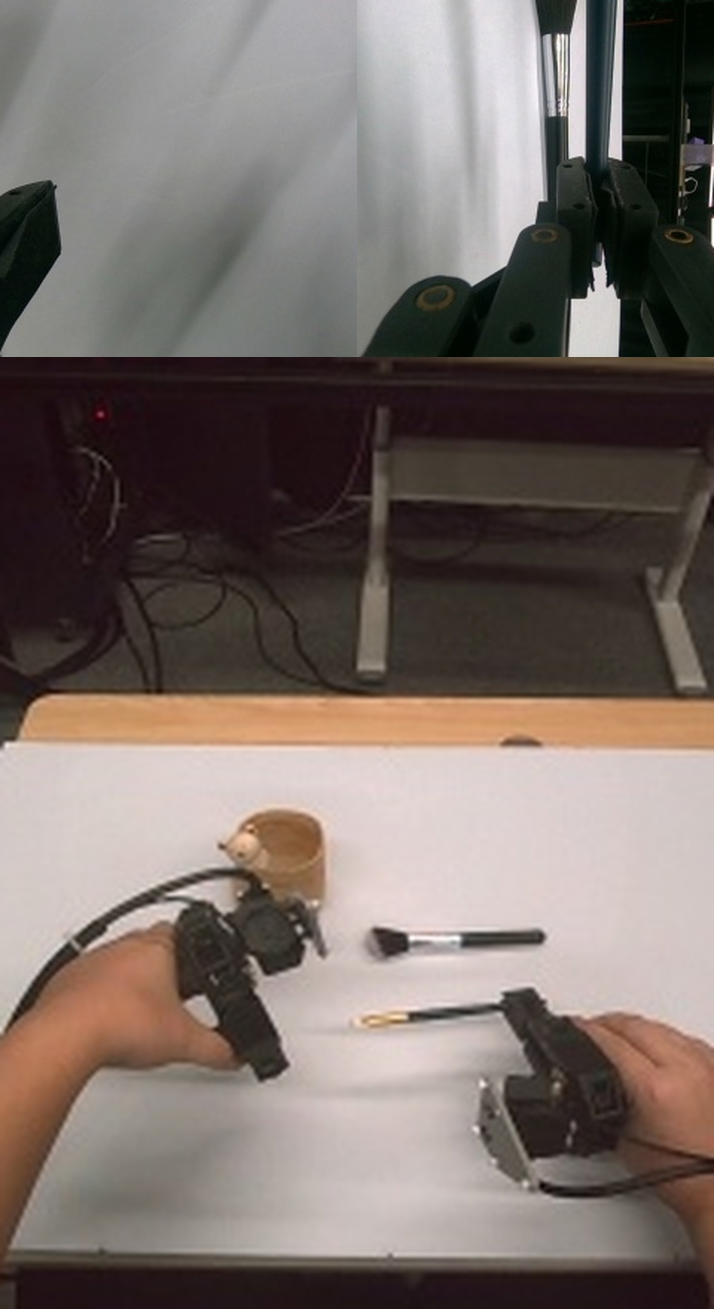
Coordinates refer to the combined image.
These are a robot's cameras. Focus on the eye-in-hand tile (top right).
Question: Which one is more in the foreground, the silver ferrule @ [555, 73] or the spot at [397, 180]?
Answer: The spot at [397, 180].

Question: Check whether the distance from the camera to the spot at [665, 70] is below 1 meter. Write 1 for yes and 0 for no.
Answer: 0

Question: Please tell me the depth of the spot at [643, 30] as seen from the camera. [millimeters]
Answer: Approx. 1746 millimeters.

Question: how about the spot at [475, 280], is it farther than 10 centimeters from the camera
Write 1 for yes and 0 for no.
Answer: 1

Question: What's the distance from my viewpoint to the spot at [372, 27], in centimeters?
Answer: Approx. 9.1 centimeters.

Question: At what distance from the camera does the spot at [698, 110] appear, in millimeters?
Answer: Approx. 1621 millimeters.

